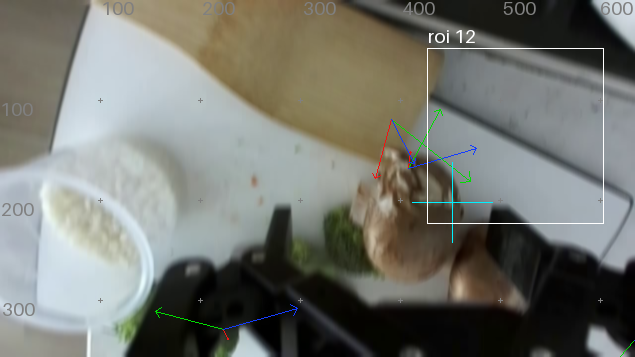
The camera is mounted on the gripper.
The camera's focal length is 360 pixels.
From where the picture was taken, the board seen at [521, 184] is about 19.9 cm away.
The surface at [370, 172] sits 18.9 cm from the camera.
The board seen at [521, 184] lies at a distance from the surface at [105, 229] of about 21.2 cm.
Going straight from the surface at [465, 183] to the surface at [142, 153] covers 16.2 cm.
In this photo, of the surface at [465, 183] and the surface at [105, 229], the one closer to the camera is the surface at [105, 229].
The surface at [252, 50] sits 15.4 cm from the camera.
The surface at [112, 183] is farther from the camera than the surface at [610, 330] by 4.0 cm.
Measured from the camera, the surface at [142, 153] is 16.1 cm away.
